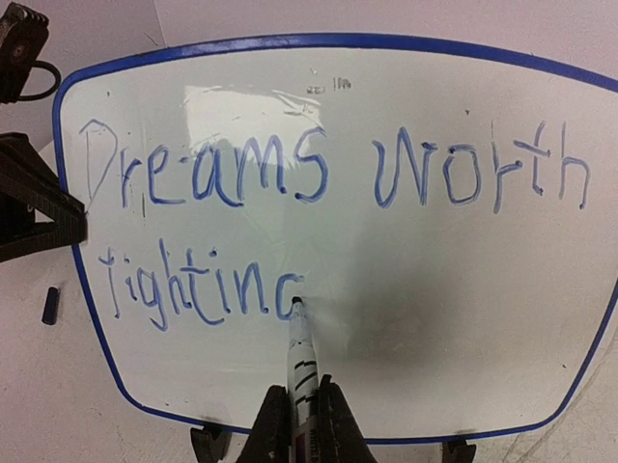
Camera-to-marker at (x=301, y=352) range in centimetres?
10.5 cm
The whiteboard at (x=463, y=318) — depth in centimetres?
13.5 cm
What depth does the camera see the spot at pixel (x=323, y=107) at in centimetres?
11.5 cm
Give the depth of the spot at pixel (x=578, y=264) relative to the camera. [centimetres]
11.9 cm
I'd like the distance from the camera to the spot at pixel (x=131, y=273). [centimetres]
15.0 cm
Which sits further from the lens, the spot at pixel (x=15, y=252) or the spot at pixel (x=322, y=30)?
the spot at pixel (x=322, y=30)
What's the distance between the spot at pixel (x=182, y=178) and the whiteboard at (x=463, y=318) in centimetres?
13.7 cm
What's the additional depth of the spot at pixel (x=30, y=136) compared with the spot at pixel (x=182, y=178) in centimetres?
34.2 cm
